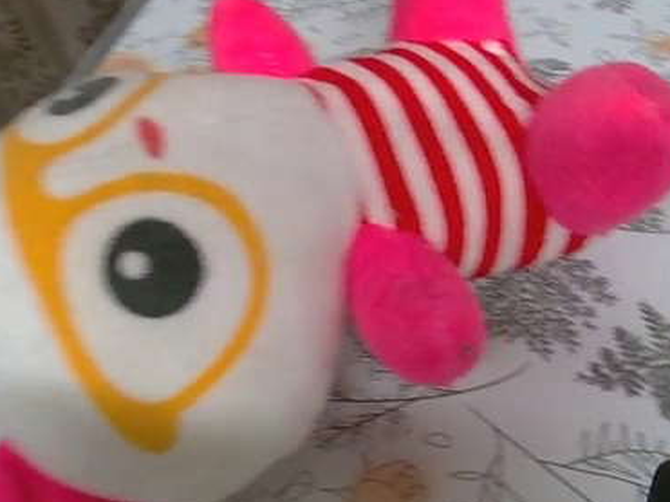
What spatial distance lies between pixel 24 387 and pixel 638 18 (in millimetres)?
270

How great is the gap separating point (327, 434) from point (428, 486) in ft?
0.102

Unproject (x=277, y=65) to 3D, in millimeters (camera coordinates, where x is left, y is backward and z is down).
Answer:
(17, -202, -53)

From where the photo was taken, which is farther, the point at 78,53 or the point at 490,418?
the point at 78,53

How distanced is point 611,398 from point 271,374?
104mm

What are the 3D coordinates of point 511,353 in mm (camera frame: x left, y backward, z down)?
(-52, -210, 30)

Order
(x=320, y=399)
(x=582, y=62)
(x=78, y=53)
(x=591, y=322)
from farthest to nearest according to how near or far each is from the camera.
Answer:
(x=78, y=53), (x=582, y=62), (x=591, y=322), (x=320, y=399)

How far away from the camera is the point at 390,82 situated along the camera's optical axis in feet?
0.608

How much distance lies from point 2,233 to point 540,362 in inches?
5.85

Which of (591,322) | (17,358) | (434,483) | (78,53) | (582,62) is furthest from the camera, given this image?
(78,53)

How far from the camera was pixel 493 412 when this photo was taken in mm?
200

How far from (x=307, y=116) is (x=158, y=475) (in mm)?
90

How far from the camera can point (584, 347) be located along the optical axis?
20.9 cm

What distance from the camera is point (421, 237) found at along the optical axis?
0.174 meters

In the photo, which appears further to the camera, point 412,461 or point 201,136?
point 412,461

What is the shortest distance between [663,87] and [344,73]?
3.06 inches

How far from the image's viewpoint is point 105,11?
413 mm

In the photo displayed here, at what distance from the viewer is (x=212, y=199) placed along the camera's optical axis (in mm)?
152

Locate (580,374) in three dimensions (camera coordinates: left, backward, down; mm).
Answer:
(-69, -204, 35)

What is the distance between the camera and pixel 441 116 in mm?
181

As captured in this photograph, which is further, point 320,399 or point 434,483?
point 434,483

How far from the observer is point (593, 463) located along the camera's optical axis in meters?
0.189

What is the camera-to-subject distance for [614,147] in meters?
0.166
